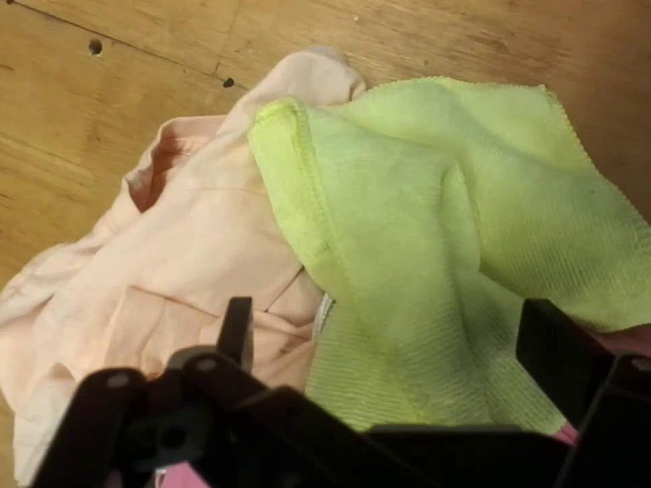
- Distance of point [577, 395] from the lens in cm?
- 13.4 cm
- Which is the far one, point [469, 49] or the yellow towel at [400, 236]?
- Point [469, 49]
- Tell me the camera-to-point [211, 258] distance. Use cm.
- 23.4 cm
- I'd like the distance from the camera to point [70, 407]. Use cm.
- 9.5 cm
